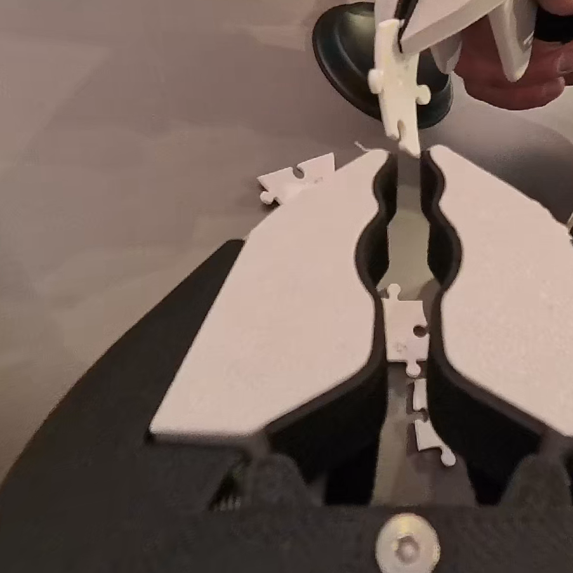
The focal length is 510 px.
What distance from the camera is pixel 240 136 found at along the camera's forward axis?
230mm

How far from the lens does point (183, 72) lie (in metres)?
0.234

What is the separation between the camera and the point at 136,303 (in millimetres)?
194

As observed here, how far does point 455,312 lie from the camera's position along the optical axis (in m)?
0.077

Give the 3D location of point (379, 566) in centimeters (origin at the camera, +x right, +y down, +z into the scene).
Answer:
(1.0, 2.6, 5.3)

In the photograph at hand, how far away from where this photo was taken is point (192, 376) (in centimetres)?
7.8

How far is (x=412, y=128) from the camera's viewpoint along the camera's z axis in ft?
0.435

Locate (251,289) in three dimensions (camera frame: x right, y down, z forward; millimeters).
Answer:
(-5, -1, 89)

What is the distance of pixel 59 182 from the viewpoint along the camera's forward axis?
20.1cm

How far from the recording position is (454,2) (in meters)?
0.117

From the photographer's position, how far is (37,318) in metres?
0.185
